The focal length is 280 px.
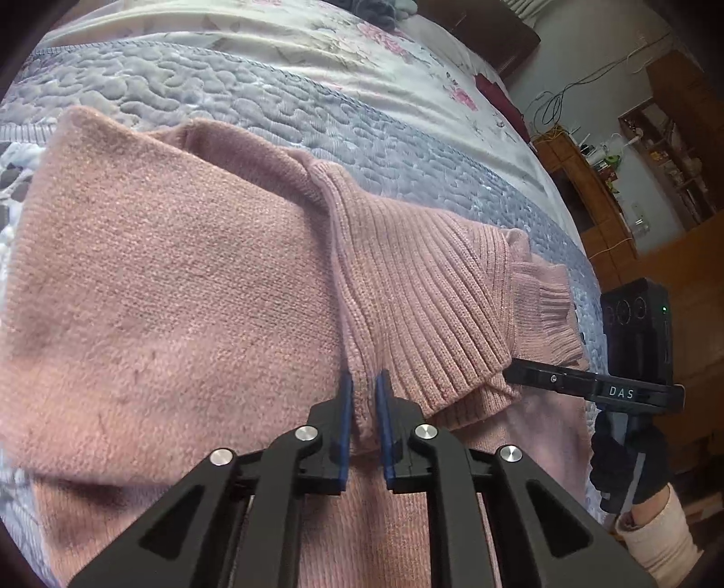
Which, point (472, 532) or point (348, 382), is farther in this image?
point (348, 382)

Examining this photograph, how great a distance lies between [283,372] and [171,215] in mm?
79

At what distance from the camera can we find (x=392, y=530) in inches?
3.97

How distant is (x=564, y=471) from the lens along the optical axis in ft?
0.621

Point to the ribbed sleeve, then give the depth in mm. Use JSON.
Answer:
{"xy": [426, 289], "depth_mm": 149}

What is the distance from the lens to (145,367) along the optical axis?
0.070m

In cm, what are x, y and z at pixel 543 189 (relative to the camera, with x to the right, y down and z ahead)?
(47.6, -30.9, 56.7)

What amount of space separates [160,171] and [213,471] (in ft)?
0.392

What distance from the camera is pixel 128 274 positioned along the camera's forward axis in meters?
0.073

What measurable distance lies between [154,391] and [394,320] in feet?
0.352

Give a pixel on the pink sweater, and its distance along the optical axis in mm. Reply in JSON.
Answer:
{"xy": [171, 289], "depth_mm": 84}

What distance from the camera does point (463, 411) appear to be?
0.485 feet

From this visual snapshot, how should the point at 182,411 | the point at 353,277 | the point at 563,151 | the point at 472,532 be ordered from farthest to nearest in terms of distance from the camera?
1. the point at 563,151
2. the point at 353,277
3. the point at 182,411
4. the point at 472,532

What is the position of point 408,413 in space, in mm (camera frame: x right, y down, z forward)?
(16, 37, 92)

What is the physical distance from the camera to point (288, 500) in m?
0.052

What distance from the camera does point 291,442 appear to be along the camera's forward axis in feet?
0.237

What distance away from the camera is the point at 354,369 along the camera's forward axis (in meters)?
0.117

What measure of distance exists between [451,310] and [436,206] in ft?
0.478

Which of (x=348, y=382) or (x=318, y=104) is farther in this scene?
(x=318, y=104)
